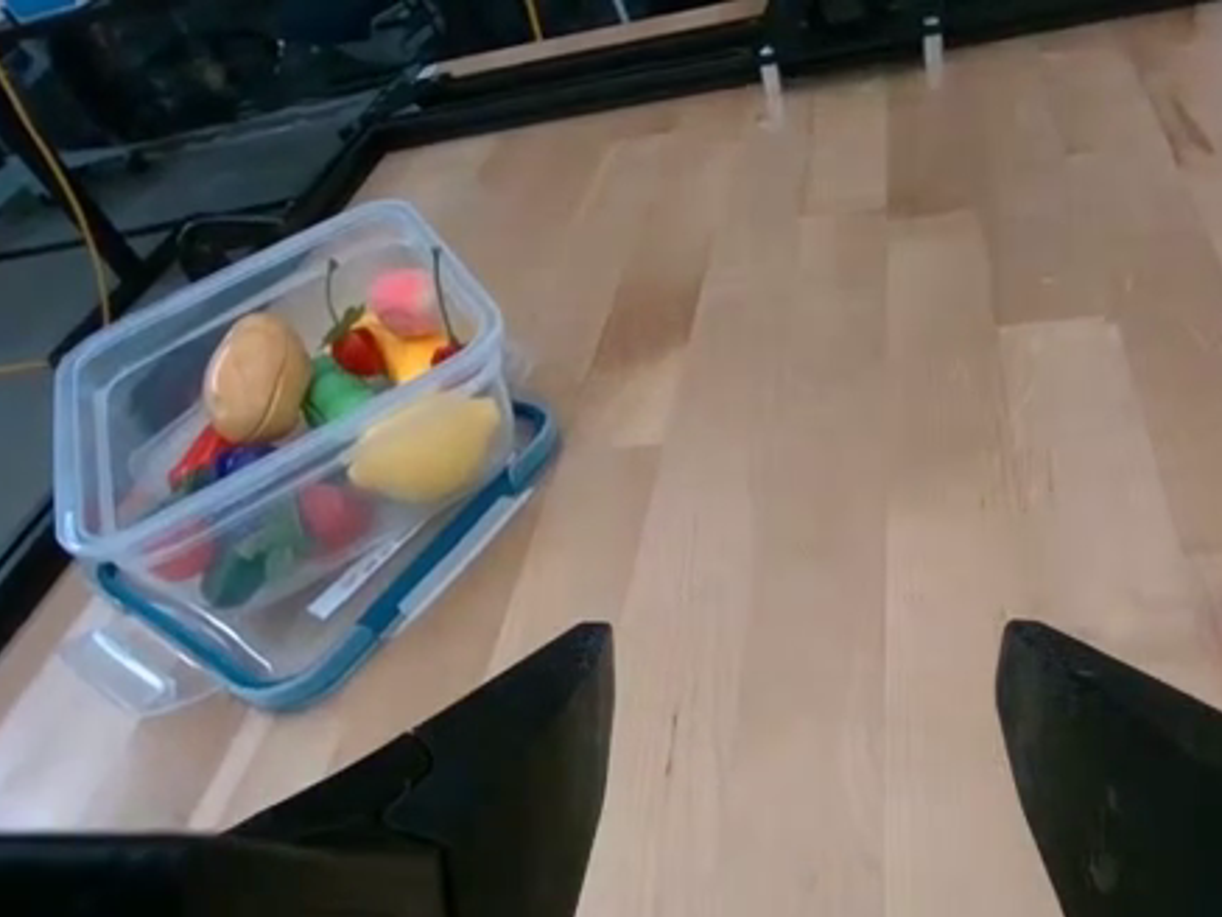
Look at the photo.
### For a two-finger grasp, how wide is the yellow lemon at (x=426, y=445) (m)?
Approximately 0.052 m.

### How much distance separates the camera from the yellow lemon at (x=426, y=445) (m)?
0.339 m.

